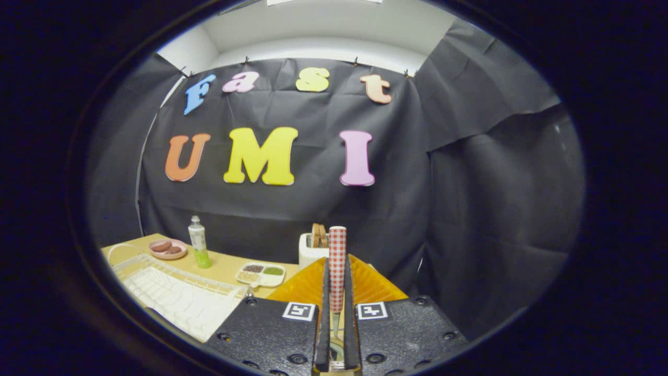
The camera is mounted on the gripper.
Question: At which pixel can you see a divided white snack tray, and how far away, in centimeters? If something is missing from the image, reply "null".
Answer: 261,274, 47.8 cm

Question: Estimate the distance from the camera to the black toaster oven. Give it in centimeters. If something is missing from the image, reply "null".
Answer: null

